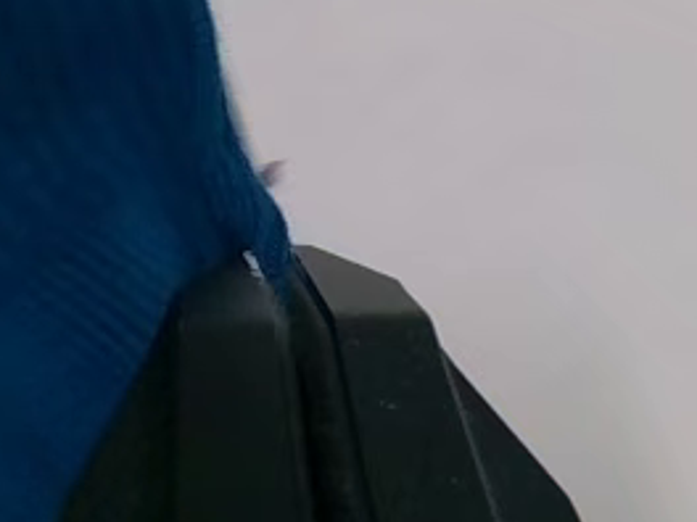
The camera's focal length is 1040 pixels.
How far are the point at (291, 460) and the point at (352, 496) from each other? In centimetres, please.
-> 0.4 cm.
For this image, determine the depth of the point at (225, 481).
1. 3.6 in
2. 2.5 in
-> 2
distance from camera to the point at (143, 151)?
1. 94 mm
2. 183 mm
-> 1
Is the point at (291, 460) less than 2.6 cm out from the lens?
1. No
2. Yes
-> 1
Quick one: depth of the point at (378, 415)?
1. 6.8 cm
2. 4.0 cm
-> 1
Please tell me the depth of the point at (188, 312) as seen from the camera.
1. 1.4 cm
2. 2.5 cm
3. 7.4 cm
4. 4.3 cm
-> 3
